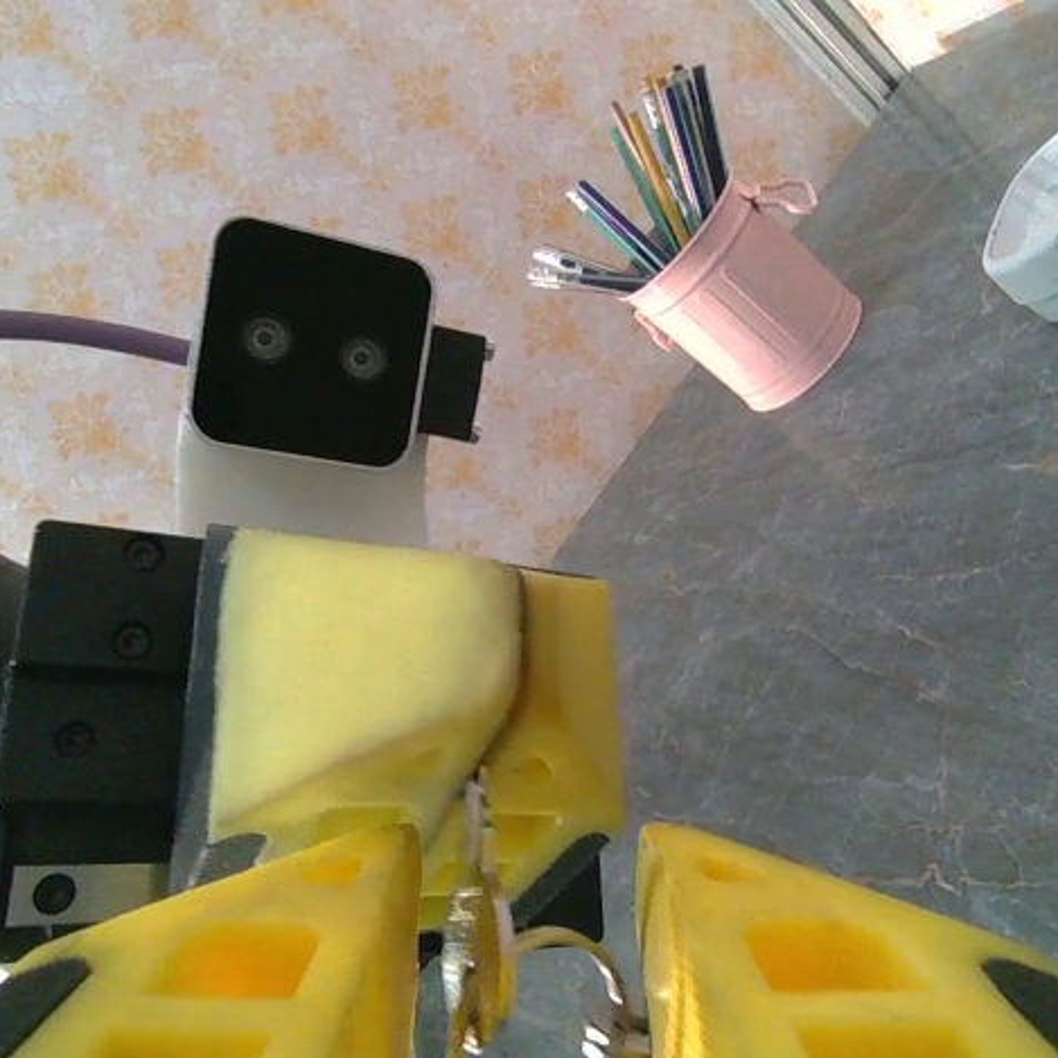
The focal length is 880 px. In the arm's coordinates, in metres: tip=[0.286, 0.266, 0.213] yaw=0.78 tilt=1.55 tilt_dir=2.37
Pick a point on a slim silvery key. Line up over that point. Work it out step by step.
Slim silvery key: pixel (481, 817)
Spot straight below the gripper: (531, 865)
Offset right in the image ≈ 0.000 m
Offset up in the image ≈ 0.001 m
Image right, in the arm's axes = (cos(yaw), sin(yaw)) = (cos(0.78), sin(0.78)) = (0.711, 0.703)
Image up, in the arm's axes = (-sin(yaw), cos(yaw)) = (-0.703, 0.711)
Move = offset right × image right + offset up × image up = 0.000 × (0.711, 0.703) + 0.001 × (-0.703, 0.711) = (-0.001, 0.001) m
New position = tip + move = (0.286, 0.266) + (-0.001, 0.001) = (0.285, 0.267) m
Distance to move = √((-0.001)² + 0.001²) = 0.001 m
Lined up before the move (within 0.02 m)? 0.001 < 0.02, so yes
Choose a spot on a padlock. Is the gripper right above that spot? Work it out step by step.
Padlock: pixel (474, 982)
Spot straight below the gripper: (531, 865)
Offset right in the image ≈ -0.009 m
Offset up in the image ≈ -0.009 m
Image right, in the arm's axes = (cos(yaw), sin(yaw)) = (cos(0.78), sin(0.78)) = (0.711, 0.703)
Image up, in the arm's axes = (-sin(yaw), cos(yaw)) = (-0.703, 0.711)
Move = offset right × image right + offset up × image up = -0.009 × (0.711, 0.703) + (-0.009) × (-0.703, 0.711) = (0.000, -0.013) m
New position = tip + move = (0.286, 0.266) + (0.000, -0.013) = (0.286, 0.253) m
Distance to move = √(0.000² + (-0.013)²) = 0.013 m
Lined up (within 0.02 m)? 0.013 < 0.02, so yes
